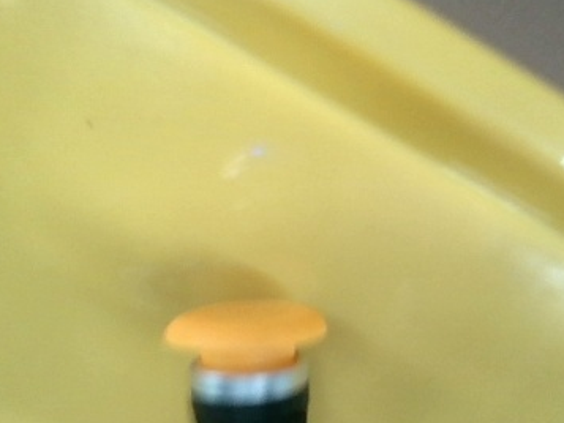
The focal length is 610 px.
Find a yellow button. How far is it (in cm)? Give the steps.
Pixel: (258, 333)
Edges: (165, 336), (323, 336)
Apparent size = 323 - 165 = 158 px
Physical size ≈ 4.1 cm
Distance from the camera = focal length · physical size / apparent size = 610 · 4.1 / 158 = 15.8 cm
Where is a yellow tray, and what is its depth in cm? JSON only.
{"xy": [90, 111], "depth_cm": 16.5}
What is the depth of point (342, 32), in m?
0.148
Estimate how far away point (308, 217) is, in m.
0.173
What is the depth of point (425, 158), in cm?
17.0
